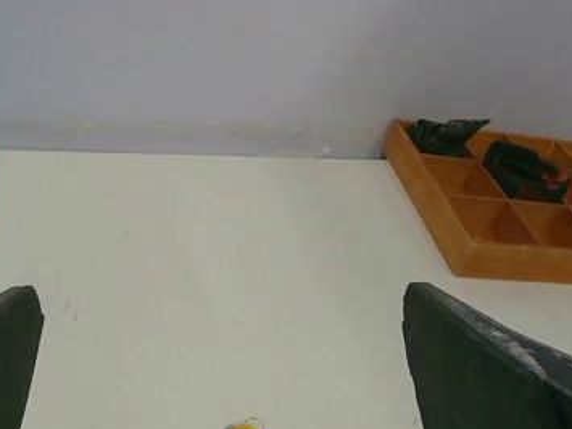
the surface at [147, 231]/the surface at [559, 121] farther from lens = The surface at [559, 121].
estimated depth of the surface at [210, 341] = 53 centimetres.
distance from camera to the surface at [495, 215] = 77 centimetres.
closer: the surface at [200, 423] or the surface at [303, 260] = The surface at [200, 423].
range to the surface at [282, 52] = 74 centimetres.
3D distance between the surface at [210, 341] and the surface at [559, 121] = 69 centimetres.
